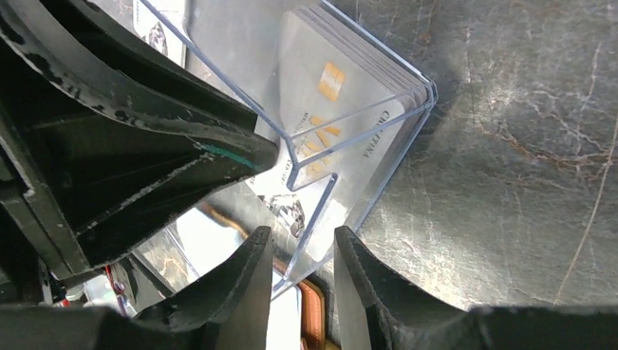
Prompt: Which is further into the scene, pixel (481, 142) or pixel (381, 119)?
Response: pixel (381, 119)

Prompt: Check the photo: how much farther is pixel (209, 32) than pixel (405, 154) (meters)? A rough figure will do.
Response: 0.06

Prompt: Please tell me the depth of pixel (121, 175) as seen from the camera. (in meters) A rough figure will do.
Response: 0.13

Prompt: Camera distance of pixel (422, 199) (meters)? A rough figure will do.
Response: 0.15

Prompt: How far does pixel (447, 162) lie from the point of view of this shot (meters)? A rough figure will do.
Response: 0.13

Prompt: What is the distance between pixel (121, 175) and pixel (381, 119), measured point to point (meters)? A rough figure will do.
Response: 0.09

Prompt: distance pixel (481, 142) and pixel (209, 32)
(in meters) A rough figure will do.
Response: 0.15

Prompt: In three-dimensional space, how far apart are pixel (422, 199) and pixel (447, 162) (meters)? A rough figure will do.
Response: 0.02

